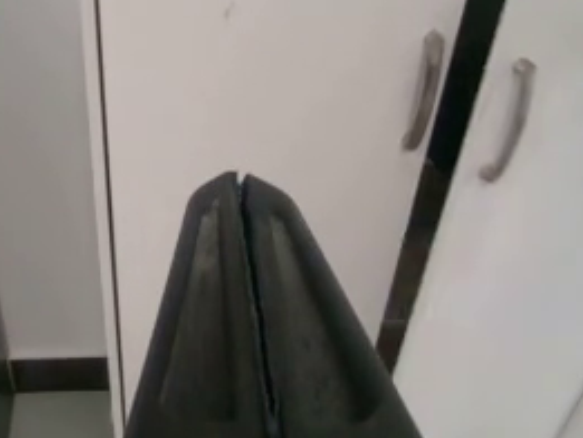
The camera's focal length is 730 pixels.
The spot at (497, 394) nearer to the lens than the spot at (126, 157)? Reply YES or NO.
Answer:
NO
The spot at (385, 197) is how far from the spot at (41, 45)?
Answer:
40.4 centimetres
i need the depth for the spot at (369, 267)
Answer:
65.5 centimetres
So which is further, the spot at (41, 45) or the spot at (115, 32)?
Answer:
the spot at (41, 45)
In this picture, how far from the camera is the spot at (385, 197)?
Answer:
60.7 centimetres
